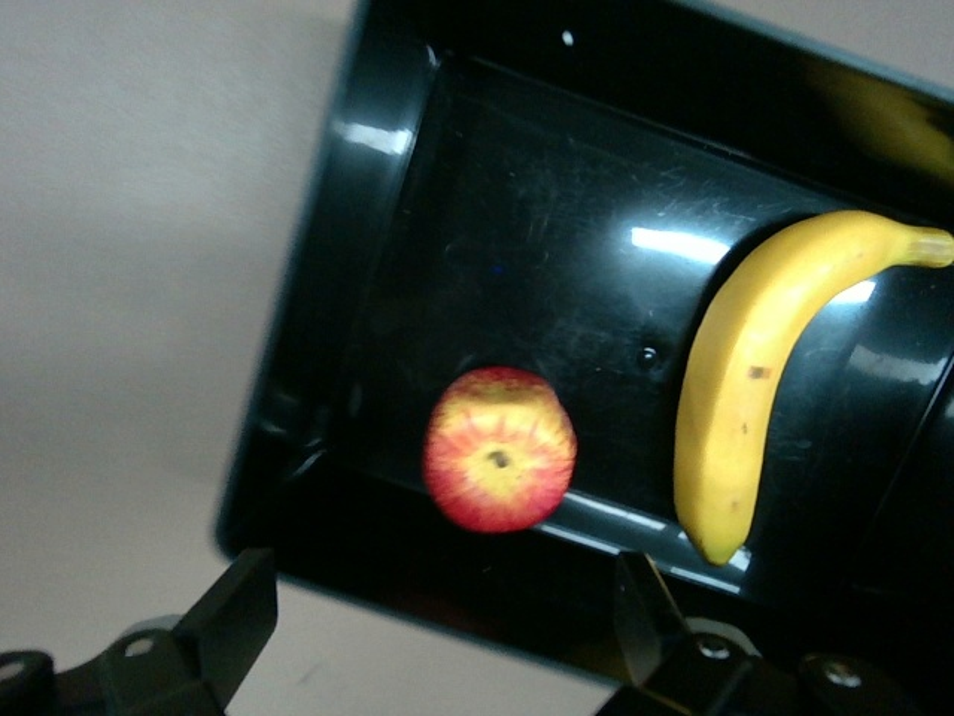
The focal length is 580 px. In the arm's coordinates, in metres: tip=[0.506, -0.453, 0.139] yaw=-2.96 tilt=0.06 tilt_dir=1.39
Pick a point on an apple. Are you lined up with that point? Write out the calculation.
Apple: at (498, 451)
Where the gripper would land: (462, 481)
Gap right in the image: about 0.016 m
Gap up in the image: about 0.013 m
Image right, in the arm's axes = (cos(yaw), sin(yaw)) = (cos(-2.96), sin(-2.96)) = (-0.984, -0.181)
Image up, in the arm's axes = (-sin(yaw), cos(yaw)) = (0.181, -0.984)
Move = gap right * image right + gap up * image up = 0.016 * (-0.984, -0.181) + 0.013 * (0.181, -0.984) = (-0.013, -0.016) m
New position = tip + move = (0.506, -0.453) + (-0.013, -0.016) = (0.493, -0.469) m
Length of the move = sqrt((-0.013)^2 + (-0.016)^2) = 0.021 m
Lined up (within 0.02 m)? 0.021 >= 0.02, so no
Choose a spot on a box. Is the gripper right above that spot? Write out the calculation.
Box: at (492, 224)
Where the gripper would land: (462, 481)
Gap right in the image: about 0.014 m
Gap up in the image: about 0.112 m
Image right, in the arm's axes = (cos(yaw), sin(yaw)) = (cos(-2.96), sin(-2.96)) = (-0.984, -0.181)
Image up, in the arm's axes = (-sin(yaw), cos(yaw)) = (0.181, -0.984)
Move = gap right * image right + gap up * image up = 0.014 * (-0.984, -0.181) + 0.112 * (0.181, -0.984) = (0.006, -0.113) m
New position = tip + move = (0.506, -0.453) + (0.006, -0.113) = (0.512, -0.566) m
Length of the move = sqrt(0.006^2 + (-0.113)^2) = 0.113 m
Lined up (within 0.02 m)? 0.113 >= 0.02, so no
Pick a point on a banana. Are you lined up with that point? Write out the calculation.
Banana: at (744, 388)
Where the gripper would land: (462, 481)
Gap right in the image: about 0.128 m
Gap up in the image: about 0.033 m
Image right, in the arm's axes = (cos(yaw), sin(yaw)) = (cos(-2.96), sin(-2.96)) = (-0.984, -0.181)
Image up, in the arm's axes = (-sin(yaw), cos(yaw)) = (0.181, -0.984)
Move = gap right * image right + gap up * image up = 0.128 * (-0.984, -0.181) + 0.033 * (0.181, -0.984) = (-0.120, -0.056) m
New position = tip + move = (0.506, -0.453) + (-0.120, -0.056) = (0.386, -0.509) m
Length of the move = sqrt((-0.120)^2 + (-0.056)^2) = 0.132 m
Lined up (within 0.02 m)? 0.132 >= 0.02, so no
